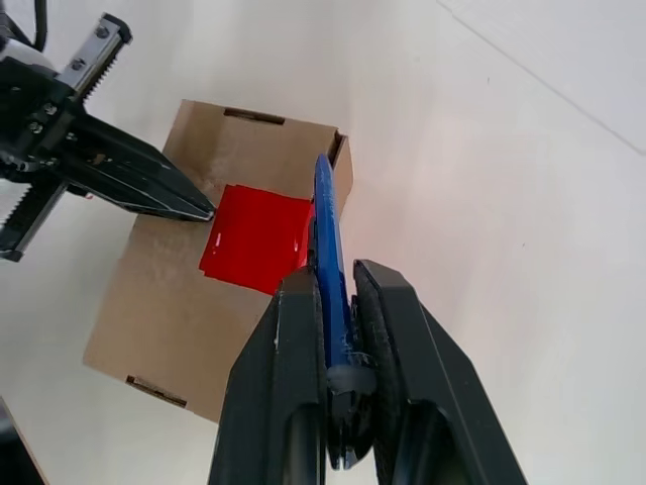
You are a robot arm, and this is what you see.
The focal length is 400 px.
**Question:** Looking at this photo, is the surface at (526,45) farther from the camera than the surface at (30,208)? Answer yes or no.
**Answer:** Yes

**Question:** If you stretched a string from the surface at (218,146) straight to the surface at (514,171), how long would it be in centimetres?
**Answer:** 16.5 cm

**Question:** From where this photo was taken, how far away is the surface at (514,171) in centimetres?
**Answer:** 22.9 cm

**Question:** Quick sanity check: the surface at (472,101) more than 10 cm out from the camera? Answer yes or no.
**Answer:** Yes

